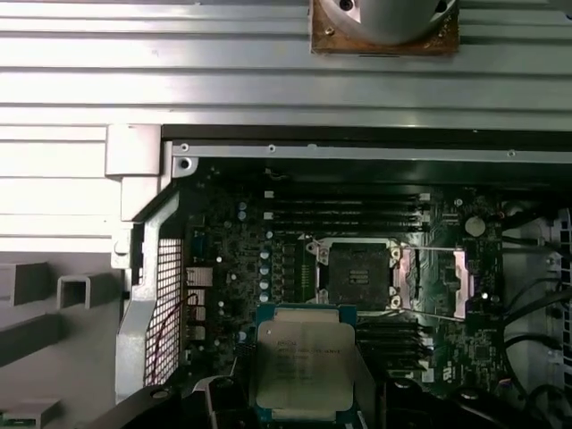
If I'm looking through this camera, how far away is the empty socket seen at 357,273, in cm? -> That's 34.4 cm.
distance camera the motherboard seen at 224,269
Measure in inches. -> 13.6 in from the camera.
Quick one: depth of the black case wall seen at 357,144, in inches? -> It's roughly 7.9 in from the lens.
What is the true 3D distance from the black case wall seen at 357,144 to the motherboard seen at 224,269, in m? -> Estimated: 0.198 m.
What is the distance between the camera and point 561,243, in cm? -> Approximately 35.0 cm.
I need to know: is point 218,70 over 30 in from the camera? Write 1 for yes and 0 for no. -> 0
